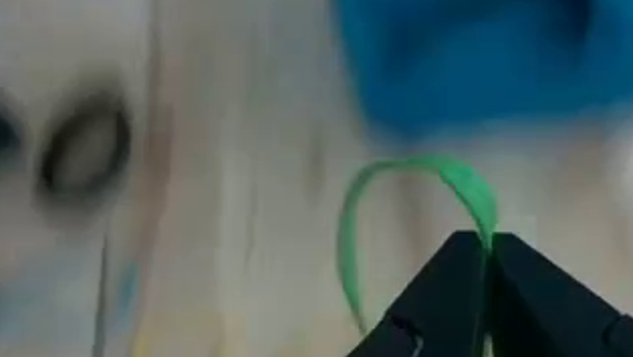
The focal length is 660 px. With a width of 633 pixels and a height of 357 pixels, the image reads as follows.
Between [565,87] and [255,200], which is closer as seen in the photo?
[565,87]

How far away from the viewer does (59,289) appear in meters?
0.27

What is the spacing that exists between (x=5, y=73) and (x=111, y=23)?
0.05 metres

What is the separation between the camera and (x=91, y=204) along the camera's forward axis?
0.28 m

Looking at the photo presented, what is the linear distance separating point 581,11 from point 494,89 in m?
0.13

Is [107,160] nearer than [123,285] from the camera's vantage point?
No

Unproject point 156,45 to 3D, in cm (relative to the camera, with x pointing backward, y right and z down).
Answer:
(-31.8, -7.2, -6.2)

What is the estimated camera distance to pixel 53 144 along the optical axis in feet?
0.96

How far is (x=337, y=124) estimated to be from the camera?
30.7 centimetres

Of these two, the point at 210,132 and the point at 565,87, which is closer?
the point at 565,87

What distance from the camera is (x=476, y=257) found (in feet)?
0.30

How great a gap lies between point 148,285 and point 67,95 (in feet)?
0.31

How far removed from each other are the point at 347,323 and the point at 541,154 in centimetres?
12.6

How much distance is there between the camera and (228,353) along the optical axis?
25.8 cm

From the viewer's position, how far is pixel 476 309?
0.250 feet

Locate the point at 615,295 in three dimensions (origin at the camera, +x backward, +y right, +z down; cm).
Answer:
(-27.8, 13.4, 5.3)

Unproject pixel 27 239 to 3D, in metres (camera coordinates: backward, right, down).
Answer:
(-0.273, -0.108, 0.023)

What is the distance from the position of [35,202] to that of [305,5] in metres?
0.15

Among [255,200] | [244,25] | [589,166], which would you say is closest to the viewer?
[255,200]

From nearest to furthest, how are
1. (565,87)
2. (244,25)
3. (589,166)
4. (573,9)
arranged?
(565,87) → (589,166) → (244,25) → (573,9)

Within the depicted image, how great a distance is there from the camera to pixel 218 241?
0.28 meters

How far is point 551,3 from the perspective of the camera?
1.144 ft

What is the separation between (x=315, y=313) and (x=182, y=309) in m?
0.05
